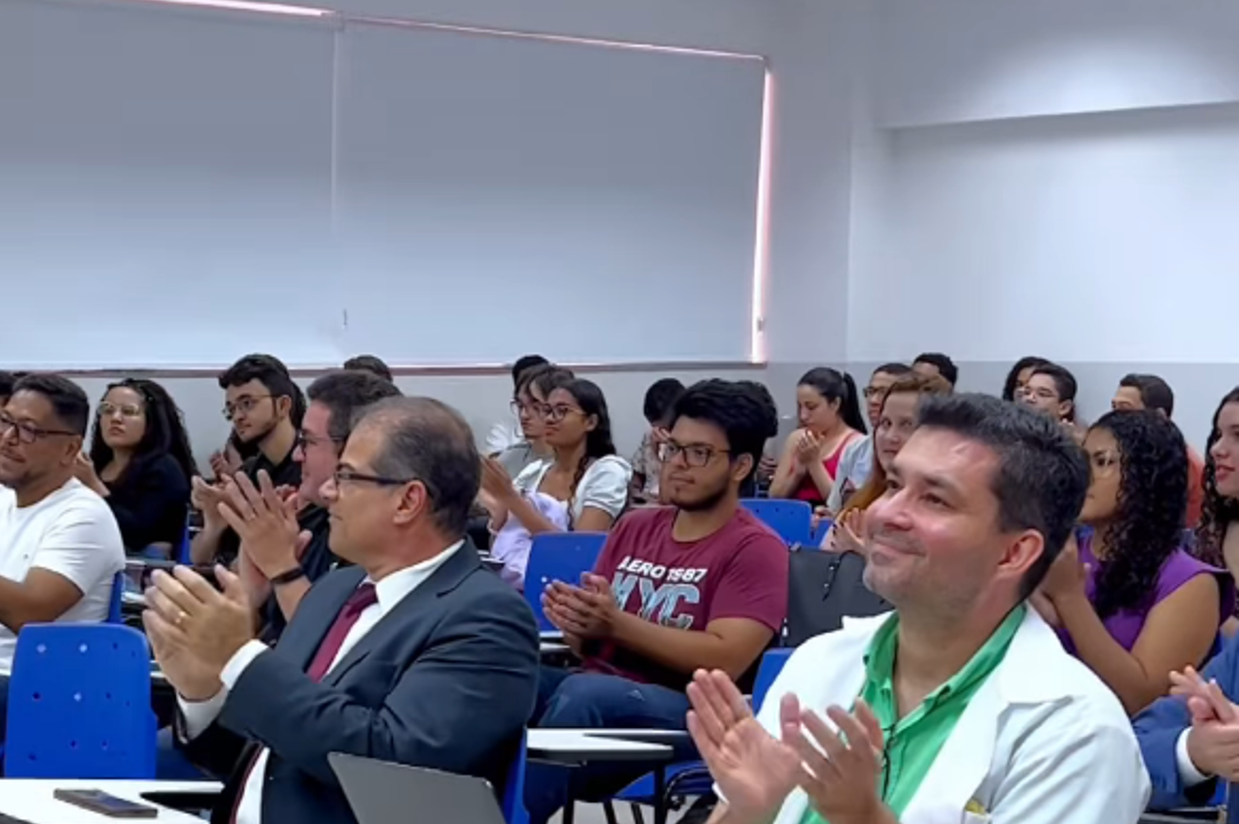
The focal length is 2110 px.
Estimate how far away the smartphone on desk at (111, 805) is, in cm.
297.1
